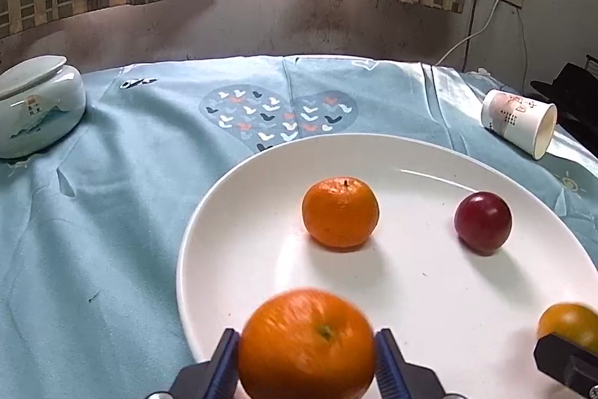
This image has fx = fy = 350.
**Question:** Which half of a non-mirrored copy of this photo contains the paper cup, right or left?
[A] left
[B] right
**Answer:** B

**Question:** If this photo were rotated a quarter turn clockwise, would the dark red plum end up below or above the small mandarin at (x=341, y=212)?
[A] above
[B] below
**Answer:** B

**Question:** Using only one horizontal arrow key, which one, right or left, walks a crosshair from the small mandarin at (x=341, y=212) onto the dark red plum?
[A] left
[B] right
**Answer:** B

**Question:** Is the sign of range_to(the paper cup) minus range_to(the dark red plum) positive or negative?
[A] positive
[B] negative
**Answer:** A

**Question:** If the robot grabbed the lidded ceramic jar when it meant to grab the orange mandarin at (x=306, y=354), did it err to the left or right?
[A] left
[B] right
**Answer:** A

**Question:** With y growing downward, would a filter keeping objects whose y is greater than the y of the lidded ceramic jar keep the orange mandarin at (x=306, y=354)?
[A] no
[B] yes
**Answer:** B

